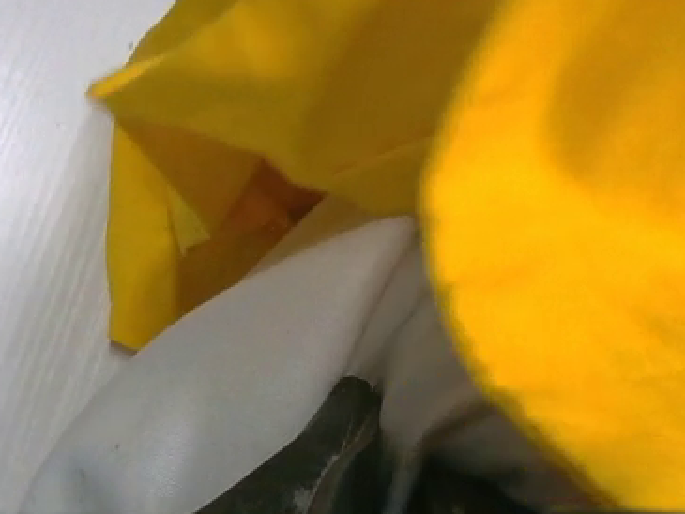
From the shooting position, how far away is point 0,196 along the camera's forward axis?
290 mm

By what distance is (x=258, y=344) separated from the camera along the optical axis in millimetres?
152

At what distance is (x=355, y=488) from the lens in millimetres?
92

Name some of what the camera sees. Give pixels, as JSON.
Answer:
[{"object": "white pillow", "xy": [241, 394]}]

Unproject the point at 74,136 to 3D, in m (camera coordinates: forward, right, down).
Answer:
(0.307, -0.106, -0.048)

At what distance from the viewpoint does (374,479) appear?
0.344 feet

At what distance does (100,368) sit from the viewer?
0.285 meters

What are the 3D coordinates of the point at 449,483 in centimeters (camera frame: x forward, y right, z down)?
(9.2, 1.4, 2.9)

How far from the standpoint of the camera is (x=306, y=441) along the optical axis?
0.353 ft

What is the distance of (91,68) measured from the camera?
0.317 m

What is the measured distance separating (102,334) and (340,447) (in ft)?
0.679

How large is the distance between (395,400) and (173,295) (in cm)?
17.3

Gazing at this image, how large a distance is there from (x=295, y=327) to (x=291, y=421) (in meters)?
0.019

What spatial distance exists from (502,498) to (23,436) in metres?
0.230

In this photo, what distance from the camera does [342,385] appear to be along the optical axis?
0.451 feet
